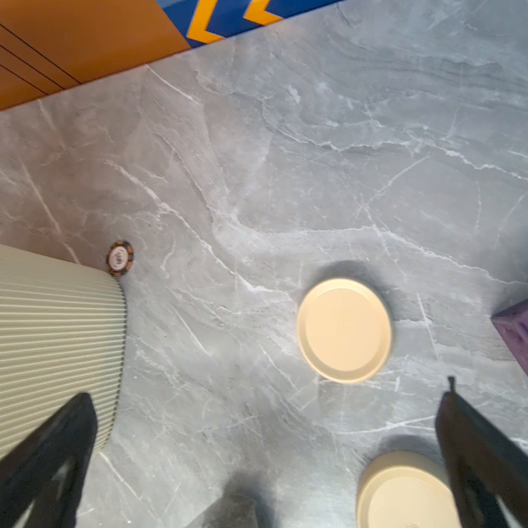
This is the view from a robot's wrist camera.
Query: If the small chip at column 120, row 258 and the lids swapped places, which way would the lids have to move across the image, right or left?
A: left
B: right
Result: A
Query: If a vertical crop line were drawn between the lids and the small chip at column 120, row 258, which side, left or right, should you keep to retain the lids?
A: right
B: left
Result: A
